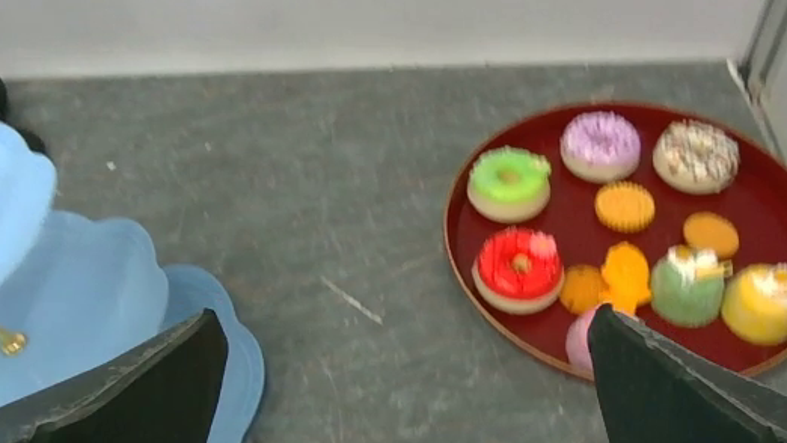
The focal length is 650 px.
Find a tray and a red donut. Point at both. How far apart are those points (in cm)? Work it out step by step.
Tray: pixel (765, 204), depth ≈ 54.5 cm
Red donut: pixel (520, 264), depth ≈ 50.3 cm
Gap across the image ≈ 21.8 cm
Depth gap = 54.5 - 50.3 = 4.2 cm
Total distance = √(gap across the image² + depth gap²) = √(21.8² + 4.2²) = 22.2 cm
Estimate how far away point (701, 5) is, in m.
0.664
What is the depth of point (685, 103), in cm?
64.9
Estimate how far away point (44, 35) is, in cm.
74.7
